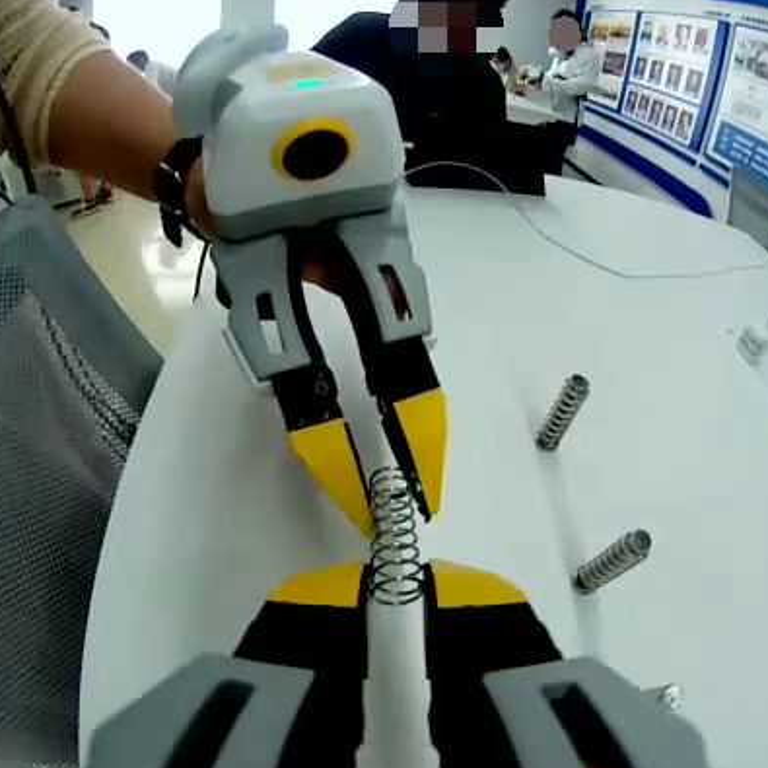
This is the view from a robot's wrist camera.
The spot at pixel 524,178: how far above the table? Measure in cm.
2.8 centimetres.
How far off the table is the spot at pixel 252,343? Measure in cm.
10.3 centimetres.
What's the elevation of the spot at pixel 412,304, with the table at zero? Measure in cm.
10.8 centimetres.
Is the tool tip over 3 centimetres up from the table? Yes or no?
Yes.
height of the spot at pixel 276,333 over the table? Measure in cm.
10.4 centimetres.
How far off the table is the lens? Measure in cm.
20.2 centimetres.
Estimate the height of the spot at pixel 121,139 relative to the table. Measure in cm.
16.0 centimetres.
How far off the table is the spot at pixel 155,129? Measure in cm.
16.2 centimetres.
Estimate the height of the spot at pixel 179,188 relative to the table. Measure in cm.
13.1 centimetres.
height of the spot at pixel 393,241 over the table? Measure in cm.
12.2 centimetres.
